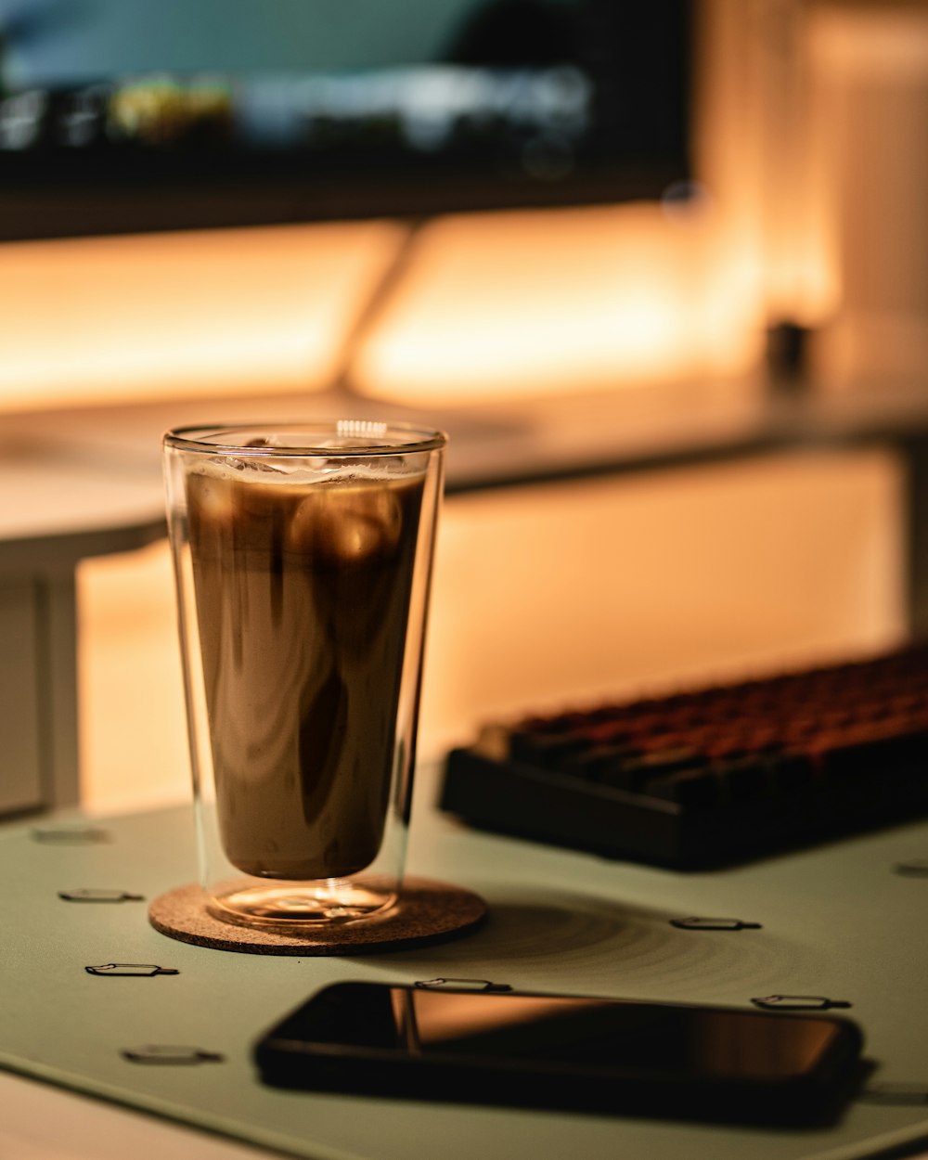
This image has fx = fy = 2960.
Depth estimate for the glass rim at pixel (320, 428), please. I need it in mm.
929 mm

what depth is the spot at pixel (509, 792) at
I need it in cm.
99.1 cm

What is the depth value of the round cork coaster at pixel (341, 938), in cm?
85.8 cm

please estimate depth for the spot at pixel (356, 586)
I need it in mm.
859 mm

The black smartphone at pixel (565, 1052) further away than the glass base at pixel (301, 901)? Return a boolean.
false

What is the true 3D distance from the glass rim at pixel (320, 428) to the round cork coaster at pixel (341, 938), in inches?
6.6 in

